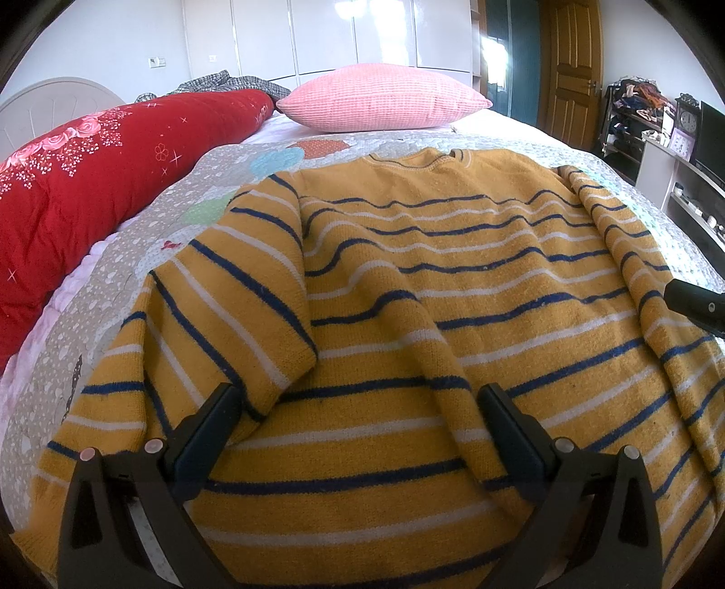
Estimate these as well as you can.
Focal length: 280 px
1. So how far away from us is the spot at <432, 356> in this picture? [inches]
4.1in
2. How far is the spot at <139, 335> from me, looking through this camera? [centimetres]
11.4cm
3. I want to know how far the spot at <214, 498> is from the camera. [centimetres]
7.8cm
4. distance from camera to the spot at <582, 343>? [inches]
4.2in
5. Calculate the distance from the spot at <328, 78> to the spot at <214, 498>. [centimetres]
61.9cm
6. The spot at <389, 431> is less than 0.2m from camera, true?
yes
